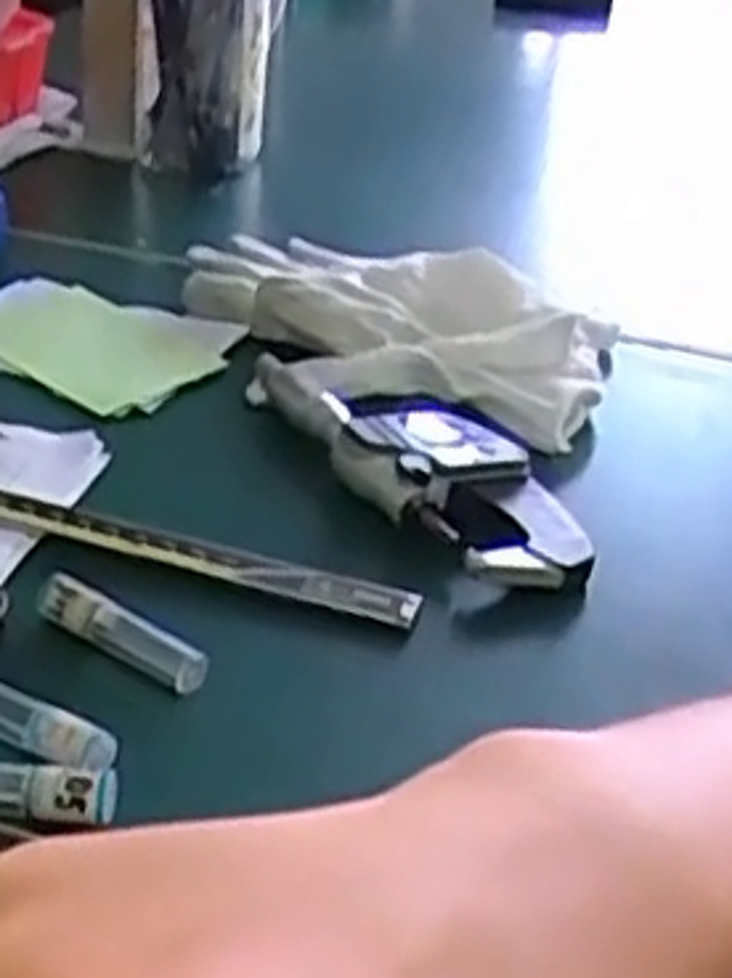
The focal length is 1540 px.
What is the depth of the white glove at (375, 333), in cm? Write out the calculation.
Opposite edges: (188, 264), (608, 378)
Real size ≈ 17.8 cm
Size in the image = sqrt((608 - 188)^2 + (378 - 264)^2) = 435 px
Depth = focal length * real size / size in the image = 1540 * 17.8 / 435 = 63.0 cm
